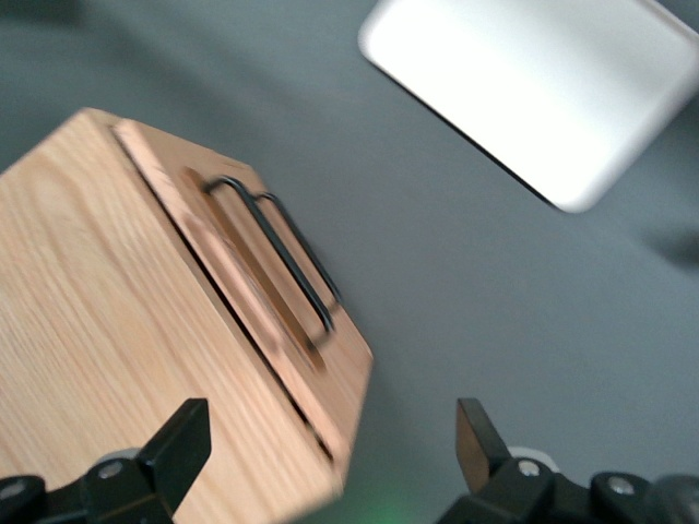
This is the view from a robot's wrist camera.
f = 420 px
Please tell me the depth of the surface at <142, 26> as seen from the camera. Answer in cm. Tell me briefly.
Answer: Maybe 62.4 cm.
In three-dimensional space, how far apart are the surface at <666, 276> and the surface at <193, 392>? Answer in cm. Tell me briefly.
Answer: Roughly 62.6 cm.
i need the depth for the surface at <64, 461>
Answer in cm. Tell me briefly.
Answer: 32.8 cm, roughly.
